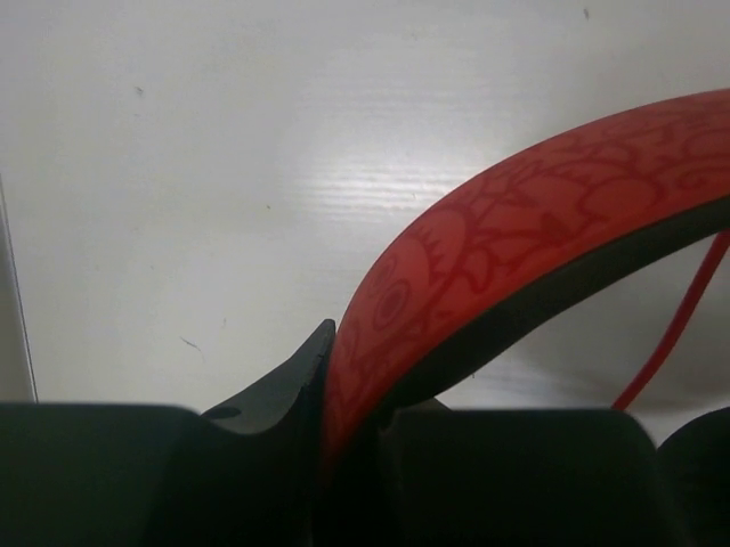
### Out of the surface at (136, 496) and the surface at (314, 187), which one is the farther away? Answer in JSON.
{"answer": "surface at (314, 187)"}

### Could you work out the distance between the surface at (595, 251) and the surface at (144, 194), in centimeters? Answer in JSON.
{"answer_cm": 30.8}

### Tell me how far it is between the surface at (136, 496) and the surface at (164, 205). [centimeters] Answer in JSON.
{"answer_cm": 29.7}

